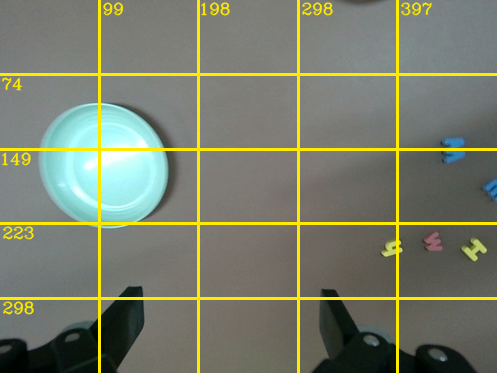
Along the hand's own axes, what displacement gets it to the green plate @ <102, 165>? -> Left by 23.4 cm, then up by 7.2 cm, then forward by 33.7 cm
